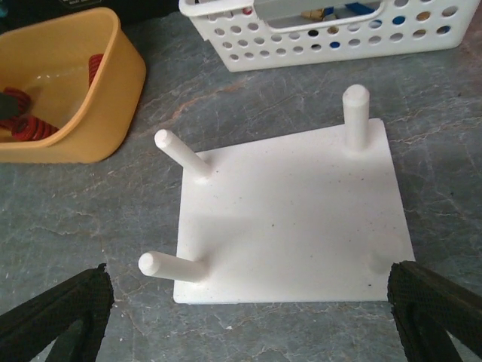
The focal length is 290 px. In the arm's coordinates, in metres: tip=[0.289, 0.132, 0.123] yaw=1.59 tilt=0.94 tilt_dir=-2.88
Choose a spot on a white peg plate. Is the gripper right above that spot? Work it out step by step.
White peg plate: at (294, 219)
Spot straight below the gripper: (295, 296)
Error right in the image ~ 0.003 m
Error up in the image ~ 0.049 m
Image right, in the arm's axes = (cos(yaw), sin(yaw)) = (cos(1.59), sin(1.59)) = (-0.019, 1.000)
Image up, in the arm's axes = (-sin(yaw), cos(yaw)) = (-1.000, -0.019)
Move = error right * image right + error up * image up = 0.003 * (-0.019, 1.000) + 0.049 * (-1.000, -0.019) = (-0.049, 0.002) m
Goal = tip + move = (0.289, 0.132) + (-0.049, 0.002) = (0.240, 0.134) m
Distance to move = sqrt((-0.049)**2 + 0.002**2) = 0.049 m
Lined up (within 0.02 m)? 0.049 >= 0.02, so no
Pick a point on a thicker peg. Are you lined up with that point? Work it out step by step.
Thicker peg: at (355, 117)
Spot straight below the gripper: (295, 296)
Error right in the image ~ 0.049 m
Error up in the image ~ 0.089 m
Image right, in the arm's axes = (cos(yaw), sin(yaw)) = (cos(1.59), sin(1.59)) = (-0.019, 1.000)
Image up, in the arm's axes = (-sin(yaw), cos(yaw)) = (-1.000, -0.019)
Move = error right * image right + error up * image up = 0.049 * (-0.019, 1.000) + 0.089 * (-1.000, -0.019) = (-0.090, 0.047) m
Goal = tip + move = (0.289, 0.132) + (-0.090, 0.047) = (0.199, 0.179) m
Distance to move = sqrt((-0.090)**2 + 0.047**2) = 0.102 m
Lined up (within 0.02 m)? 0.102 >= 0.02, so no
